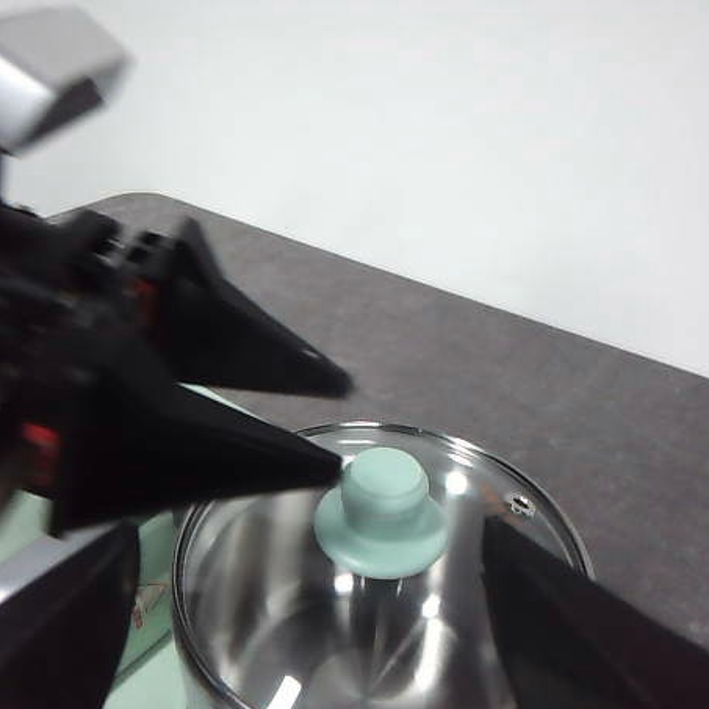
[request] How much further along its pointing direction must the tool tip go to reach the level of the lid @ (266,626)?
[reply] 13.8 cm.
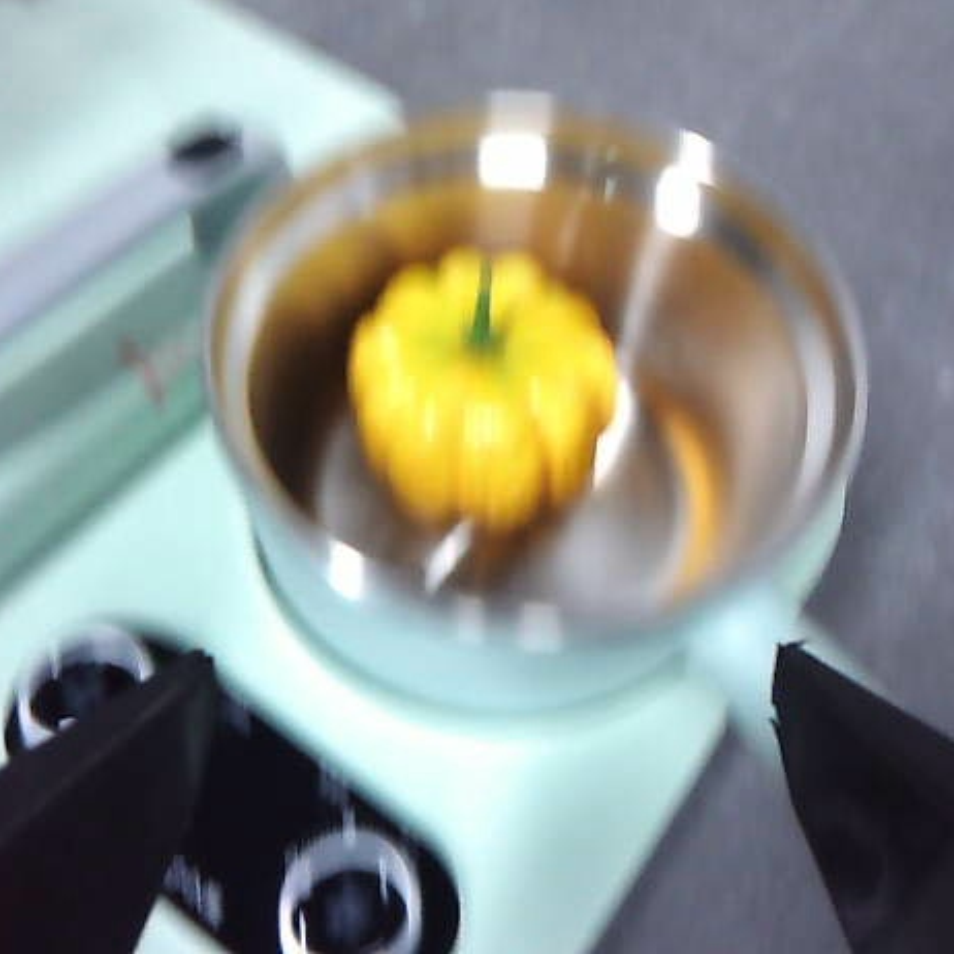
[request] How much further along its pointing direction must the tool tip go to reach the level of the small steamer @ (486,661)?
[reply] 6.9 cm.
